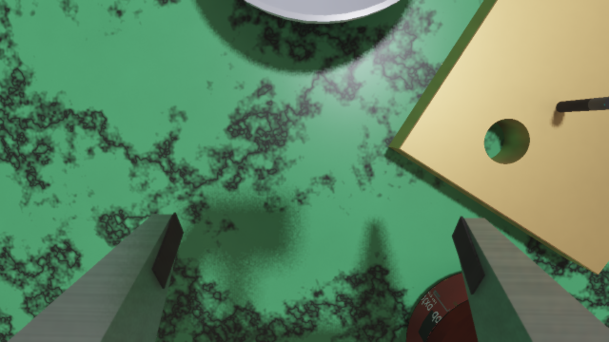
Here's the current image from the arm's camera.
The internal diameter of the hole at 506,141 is 23 mm.
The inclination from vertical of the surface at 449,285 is 0 deg.
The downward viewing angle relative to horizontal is 83 deg.
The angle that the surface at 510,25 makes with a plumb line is 90 deg.
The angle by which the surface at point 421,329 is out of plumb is 0 deg.
